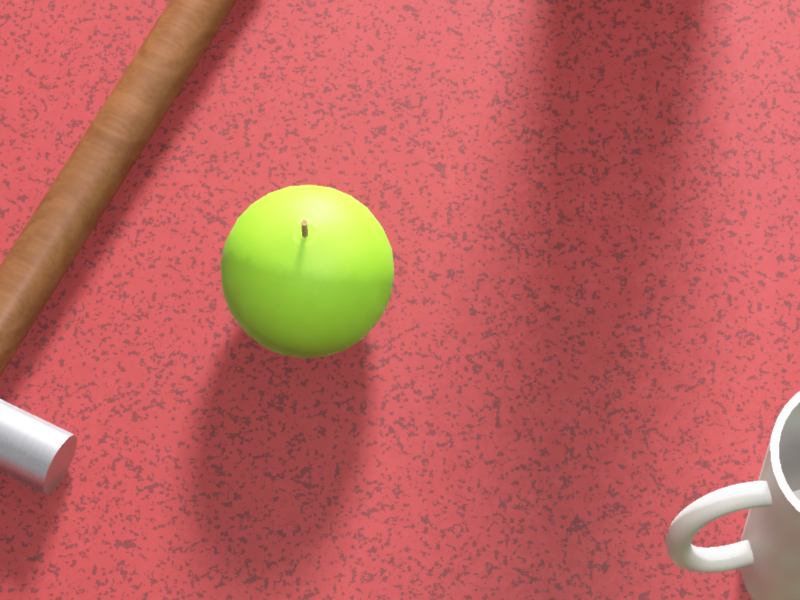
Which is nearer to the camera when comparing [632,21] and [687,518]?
[687,518]

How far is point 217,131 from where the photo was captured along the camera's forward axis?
1.241 meters

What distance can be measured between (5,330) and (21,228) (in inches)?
2.51

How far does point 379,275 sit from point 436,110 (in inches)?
4.69

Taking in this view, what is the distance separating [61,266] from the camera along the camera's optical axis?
3.913ft

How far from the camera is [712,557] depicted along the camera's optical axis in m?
1.120

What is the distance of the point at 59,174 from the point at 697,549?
316mm

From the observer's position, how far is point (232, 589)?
114.8 cm

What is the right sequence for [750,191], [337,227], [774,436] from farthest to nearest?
1. [750,191]
2. [337,227]
3. [774,436]

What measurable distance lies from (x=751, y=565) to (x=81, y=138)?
33.9 centimetres

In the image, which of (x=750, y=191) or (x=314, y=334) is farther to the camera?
(x=750, y=191)

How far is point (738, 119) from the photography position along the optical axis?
48.98 inches

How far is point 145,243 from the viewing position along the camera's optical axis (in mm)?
1217

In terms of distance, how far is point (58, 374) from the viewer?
3.904ft

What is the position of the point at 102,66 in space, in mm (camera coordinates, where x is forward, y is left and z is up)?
(1256, 131, 103)

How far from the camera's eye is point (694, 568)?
1.114 metres

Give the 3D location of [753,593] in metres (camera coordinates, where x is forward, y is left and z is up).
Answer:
(1.142, -0.142, -0.118)
